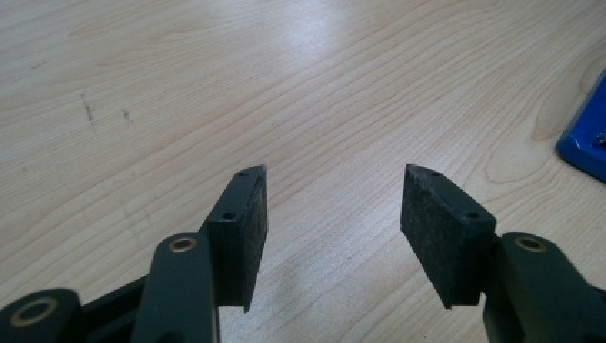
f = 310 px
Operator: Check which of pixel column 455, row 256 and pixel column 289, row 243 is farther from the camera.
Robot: pixel column 289, row 243
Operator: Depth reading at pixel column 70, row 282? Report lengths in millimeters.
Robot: ~145 mm
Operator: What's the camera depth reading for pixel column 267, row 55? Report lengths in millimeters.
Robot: ~226 mm
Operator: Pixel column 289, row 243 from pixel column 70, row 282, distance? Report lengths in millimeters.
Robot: ~104 mm
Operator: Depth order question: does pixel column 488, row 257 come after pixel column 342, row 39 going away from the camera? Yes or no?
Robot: no
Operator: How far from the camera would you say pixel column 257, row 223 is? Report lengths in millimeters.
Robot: ~91 mm
